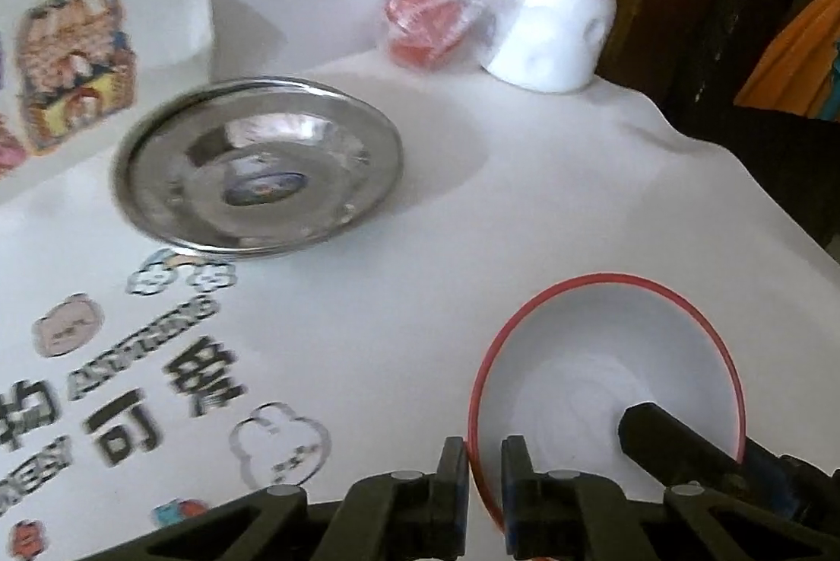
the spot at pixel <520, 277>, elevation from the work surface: 0.000 m
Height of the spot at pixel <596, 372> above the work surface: 0.096 m
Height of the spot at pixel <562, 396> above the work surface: 0.093 m
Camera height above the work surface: 0.233 m
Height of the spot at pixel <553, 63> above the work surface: 0.033 m
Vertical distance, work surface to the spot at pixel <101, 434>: 0.000 m
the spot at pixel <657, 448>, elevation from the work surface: 0.101 m
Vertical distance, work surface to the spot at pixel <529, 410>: 0.093 m
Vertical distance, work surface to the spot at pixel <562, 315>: 0.109 m
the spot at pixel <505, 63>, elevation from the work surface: 0.020 m
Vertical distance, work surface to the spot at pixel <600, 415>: 0.090 m
